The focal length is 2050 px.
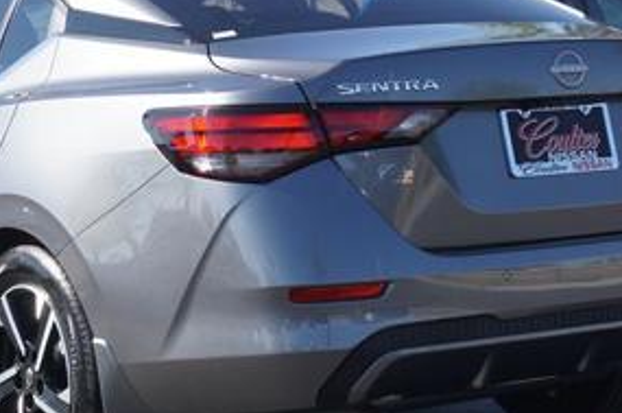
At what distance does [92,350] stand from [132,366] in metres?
0.17

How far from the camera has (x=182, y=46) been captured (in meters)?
5.43

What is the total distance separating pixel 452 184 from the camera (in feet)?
16.9

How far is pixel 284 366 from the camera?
16.5 feet

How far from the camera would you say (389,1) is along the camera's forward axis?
5.95m

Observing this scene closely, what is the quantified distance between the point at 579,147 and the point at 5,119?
1.61 m

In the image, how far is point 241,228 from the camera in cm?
502

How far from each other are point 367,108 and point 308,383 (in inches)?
27.3

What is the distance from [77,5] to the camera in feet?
19.1

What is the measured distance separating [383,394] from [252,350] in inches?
13.5

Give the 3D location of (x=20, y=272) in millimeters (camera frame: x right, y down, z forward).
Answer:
(-797, 180, 5601)

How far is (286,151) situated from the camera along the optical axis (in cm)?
503

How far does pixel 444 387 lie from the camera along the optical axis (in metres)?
5.16

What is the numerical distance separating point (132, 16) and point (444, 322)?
1.29m

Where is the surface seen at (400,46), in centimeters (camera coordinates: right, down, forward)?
(23, -41, 528)

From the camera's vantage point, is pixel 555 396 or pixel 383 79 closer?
pixel 383 79

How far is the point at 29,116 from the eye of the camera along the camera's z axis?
18.6 ft

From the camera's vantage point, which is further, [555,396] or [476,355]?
[555,396]

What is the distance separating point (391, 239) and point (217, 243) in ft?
1.41

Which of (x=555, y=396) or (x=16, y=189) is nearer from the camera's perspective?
(x=16, y=189)

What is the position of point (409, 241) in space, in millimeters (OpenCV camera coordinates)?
(242, 86, 5088)
